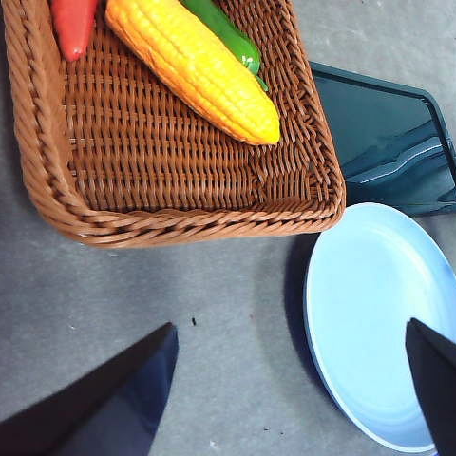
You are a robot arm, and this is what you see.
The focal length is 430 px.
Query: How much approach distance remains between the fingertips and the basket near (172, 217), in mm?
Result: 103mm.
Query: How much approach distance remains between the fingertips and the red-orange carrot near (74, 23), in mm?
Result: 181mm.
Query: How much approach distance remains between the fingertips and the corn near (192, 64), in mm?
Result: 192mm.
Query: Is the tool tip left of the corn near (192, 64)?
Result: nope
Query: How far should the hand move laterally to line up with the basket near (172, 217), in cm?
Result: Should be 6.3cm left.
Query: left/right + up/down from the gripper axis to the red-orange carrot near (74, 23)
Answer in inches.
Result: Move 5.2in left and 3.8in up.
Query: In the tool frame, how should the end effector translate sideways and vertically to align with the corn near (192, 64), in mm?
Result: It's 66mm left and 73mm up.
